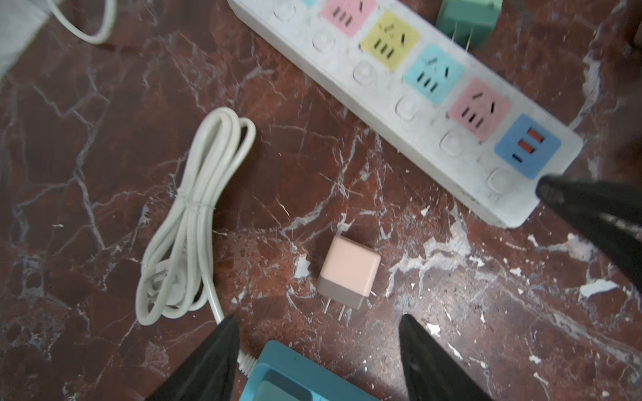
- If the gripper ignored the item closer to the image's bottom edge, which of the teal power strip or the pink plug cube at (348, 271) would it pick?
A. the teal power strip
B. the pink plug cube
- B
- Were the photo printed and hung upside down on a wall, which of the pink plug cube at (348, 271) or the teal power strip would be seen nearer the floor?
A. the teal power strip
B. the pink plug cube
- B
